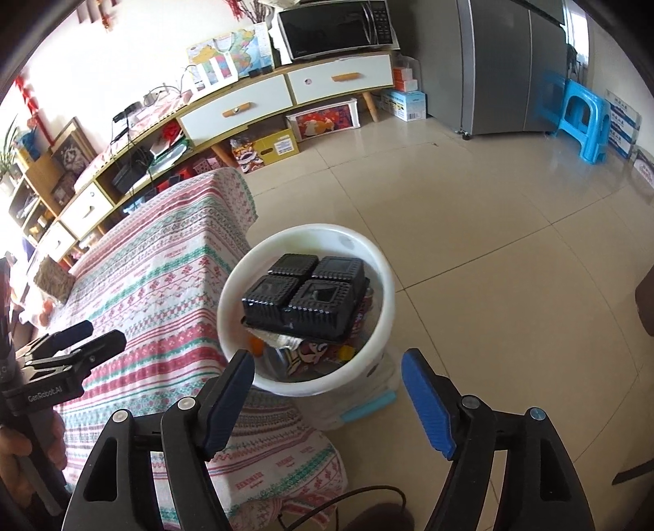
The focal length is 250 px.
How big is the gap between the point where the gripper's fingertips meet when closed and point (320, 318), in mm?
85

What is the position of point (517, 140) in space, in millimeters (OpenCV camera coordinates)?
(952, -743, 839)

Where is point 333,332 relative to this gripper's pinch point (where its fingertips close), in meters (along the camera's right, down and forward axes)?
(0.003, 0.003, 0.086)

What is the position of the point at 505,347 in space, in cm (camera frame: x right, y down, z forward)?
(38.8, 13.1, 44.2)

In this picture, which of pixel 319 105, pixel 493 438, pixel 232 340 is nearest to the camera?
pixel 493 438

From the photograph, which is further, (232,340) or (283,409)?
(283,409)

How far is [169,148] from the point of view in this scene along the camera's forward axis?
2.767 feet

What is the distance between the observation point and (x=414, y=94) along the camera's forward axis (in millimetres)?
918

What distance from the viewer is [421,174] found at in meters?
0.779

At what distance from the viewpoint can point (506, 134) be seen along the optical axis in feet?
2.866

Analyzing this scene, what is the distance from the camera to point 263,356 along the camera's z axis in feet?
0.849

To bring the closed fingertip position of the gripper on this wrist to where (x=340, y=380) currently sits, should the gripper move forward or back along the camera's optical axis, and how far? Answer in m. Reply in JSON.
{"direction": "forward", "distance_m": 0.068}

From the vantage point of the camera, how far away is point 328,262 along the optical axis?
27.9 cm

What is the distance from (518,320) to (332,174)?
0.766 meters

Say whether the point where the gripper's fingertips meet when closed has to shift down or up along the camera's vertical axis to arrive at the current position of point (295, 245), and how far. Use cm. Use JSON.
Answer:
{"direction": "up", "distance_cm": 8.7}

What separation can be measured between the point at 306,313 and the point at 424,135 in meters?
1.106

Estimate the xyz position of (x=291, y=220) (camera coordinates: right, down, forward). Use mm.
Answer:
(-119, -211, 771)

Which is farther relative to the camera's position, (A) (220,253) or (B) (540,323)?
(B) (540,323)

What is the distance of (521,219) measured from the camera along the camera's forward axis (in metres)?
0.602

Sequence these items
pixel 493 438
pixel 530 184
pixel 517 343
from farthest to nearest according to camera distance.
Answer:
pixel 530 184
pixel 517 343
pixel 493 438

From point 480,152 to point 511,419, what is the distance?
3.698 ft

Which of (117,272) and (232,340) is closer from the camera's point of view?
(232,340)

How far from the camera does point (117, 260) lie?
14.01 inches

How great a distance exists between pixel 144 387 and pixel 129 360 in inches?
2.11

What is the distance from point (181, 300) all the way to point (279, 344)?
0.462 ft

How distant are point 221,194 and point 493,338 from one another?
2.079ft

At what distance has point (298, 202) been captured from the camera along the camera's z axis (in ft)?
2.671
